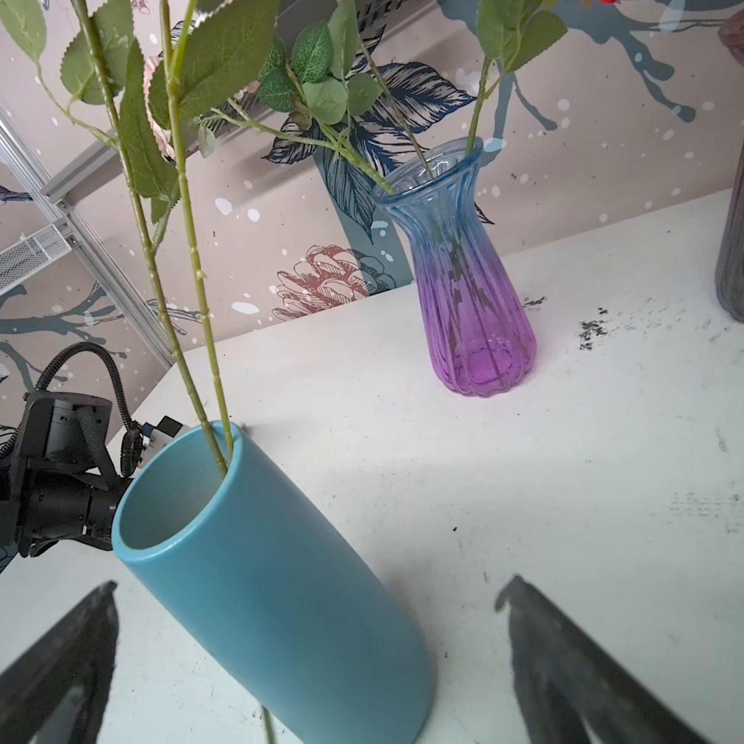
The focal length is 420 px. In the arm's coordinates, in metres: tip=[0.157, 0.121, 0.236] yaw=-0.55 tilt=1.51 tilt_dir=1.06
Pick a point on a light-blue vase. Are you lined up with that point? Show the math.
Light-blue vase: at (268, 612)
Spot straight below the gripper: below the picture
Offset right in the picture ~ -0.059 m
Offset up in the picture ~ 0.050 m
Picture right, in the arm's axes = (cos(yaw), sin(yaw)) = (cos(-0.55), sin(-0.55)) = (0.853, -0.523)
Picture up, in the arm's axes = (-sin(yaw), cos(yaw)) = (0.523, 0.853)
Move = offset right * picture right + offset up * picture up = -0.059 * (0.853, -0.523) + 0.050 * (0.523, 0.853) = (-0.024, 0.074) m
New position = tip + move = (0.157, 0.121) + (-0.024, 0.074) = (0.133, 0.195) m
Distance to move = sqrt((-0.024)**2 + 0.074**2) = 0.078 m
Lined up (within 0.02 m)? 0.078 >= 0.02, so no
